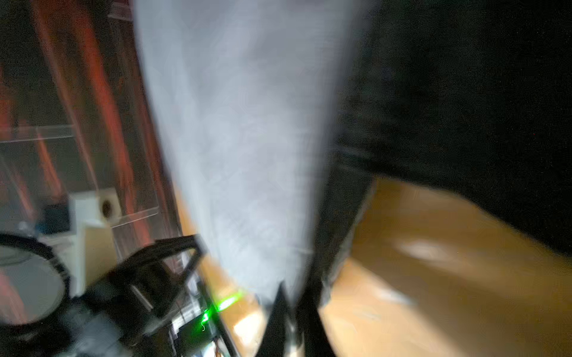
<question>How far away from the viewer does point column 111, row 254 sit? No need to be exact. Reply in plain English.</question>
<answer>8 inches, roughly.</answer>
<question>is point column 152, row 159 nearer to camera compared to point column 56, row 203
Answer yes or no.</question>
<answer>No.</answer>
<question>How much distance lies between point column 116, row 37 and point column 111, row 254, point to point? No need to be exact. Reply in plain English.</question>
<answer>Roughly 19 inches.</answer>
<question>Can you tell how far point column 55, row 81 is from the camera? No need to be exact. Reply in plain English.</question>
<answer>It's 16 inches away.</answer>
